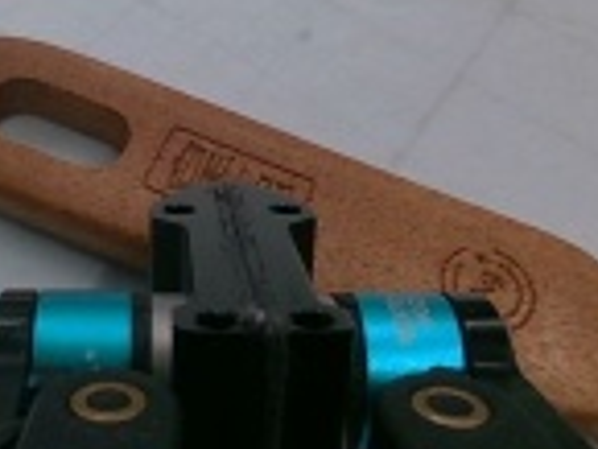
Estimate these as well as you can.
**Please tell me the depth of pixel 542,14 as seen from the camera. (in cm) Roughly is fine.**
16

**distance from pixel 369,113 to pixel 340,249 (cm)? Roughly is fine.**
4

**What's the additional depth of pixel 369,113 compared with pixel 344,265 (cm)? Roughly is fine.**
3

**Please compute the straight-line distance between pixel 542,14 and pixel 344,265. (in cm) Roughly is fine.**
8

